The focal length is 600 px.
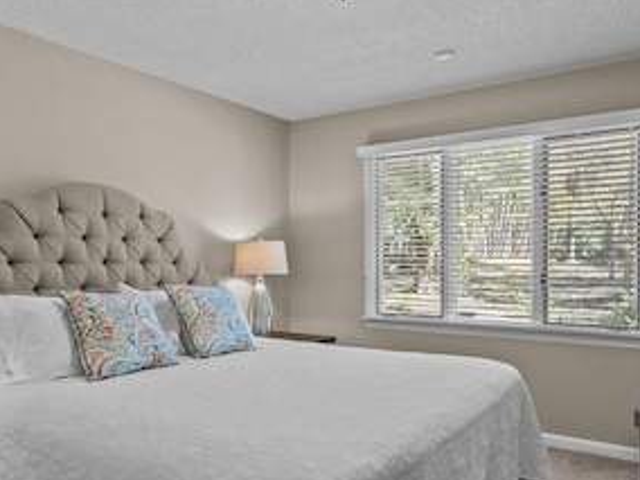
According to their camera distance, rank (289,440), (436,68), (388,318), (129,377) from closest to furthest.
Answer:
(289,440) → (129,377) → (436,68) → (388,318)

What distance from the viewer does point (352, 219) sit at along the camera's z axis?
4.85 m

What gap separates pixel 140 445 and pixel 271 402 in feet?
1.91

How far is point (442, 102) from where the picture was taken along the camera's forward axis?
4.46m

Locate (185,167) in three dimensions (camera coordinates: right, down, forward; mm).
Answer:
(-944, -495, 4147)

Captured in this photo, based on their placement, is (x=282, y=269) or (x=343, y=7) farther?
(x=282, y=269)

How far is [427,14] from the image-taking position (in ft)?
9.96

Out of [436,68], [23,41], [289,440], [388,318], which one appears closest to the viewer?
[289,440]

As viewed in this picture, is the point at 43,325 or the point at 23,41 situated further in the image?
the point at 23,41

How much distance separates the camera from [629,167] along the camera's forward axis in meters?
3.77

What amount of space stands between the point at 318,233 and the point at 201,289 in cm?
176

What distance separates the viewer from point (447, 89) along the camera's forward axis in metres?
4.35

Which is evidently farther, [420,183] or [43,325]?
[420,183]

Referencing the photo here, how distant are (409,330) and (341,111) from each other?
5.93 ft

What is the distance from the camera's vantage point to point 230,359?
302 cm

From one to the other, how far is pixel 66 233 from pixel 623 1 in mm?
3000

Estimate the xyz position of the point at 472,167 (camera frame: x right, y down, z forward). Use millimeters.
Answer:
(1051, -500, 4329)

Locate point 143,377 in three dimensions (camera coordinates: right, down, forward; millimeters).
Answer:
(-769, 595, 2537)

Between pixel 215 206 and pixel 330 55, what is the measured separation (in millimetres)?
1428

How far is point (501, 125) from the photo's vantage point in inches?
165

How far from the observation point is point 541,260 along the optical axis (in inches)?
159

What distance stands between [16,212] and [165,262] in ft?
3.22

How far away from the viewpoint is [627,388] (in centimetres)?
375
